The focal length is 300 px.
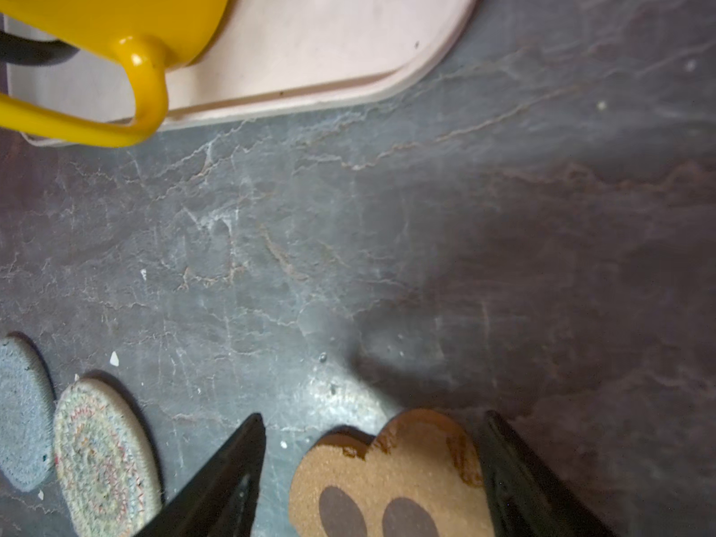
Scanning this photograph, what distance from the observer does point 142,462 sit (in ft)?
0.55

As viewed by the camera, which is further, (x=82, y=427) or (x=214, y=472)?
(x=82, y=427)

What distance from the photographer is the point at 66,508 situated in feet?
0.74

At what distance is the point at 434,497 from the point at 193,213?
0.489 ft

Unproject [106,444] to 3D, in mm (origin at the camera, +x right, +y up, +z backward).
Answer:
(-146, -96, -183)

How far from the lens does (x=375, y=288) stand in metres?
0.11

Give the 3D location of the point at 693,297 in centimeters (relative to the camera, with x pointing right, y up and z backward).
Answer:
(8.4, -0.7, -7.2)

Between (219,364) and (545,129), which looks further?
(219,364)

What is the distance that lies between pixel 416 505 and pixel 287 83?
5.89 inches

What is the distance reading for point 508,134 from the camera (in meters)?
0.09

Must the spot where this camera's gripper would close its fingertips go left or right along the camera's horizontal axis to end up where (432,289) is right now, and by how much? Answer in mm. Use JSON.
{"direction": "right", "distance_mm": 23}

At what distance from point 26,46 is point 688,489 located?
26.5cm

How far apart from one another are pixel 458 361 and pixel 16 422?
33.0 cm

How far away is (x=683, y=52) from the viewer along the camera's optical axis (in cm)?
6.9

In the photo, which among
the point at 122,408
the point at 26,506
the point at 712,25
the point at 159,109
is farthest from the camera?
the point at 26,506

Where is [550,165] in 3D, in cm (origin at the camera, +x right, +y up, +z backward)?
(5.5, 2.7, -8.3)

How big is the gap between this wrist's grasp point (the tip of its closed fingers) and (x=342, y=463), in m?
0.03

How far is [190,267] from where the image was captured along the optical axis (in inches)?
5.94

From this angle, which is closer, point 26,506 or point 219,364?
point 219,364

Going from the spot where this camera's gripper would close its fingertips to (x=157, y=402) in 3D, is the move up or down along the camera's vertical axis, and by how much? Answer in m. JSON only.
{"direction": "down", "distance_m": 0.020}

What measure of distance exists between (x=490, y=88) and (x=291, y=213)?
80mm

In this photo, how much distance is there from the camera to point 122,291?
17.7 cm

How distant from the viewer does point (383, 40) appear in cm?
9.7

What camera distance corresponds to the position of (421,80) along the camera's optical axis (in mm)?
96

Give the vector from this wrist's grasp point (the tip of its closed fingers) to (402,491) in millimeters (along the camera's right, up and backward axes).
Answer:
(14, -24, -9)

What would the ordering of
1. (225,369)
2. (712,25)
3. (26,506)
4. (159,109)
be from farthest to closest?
1. (26,506)
2. (225,369)
3. (159,109)
4. (712,25)
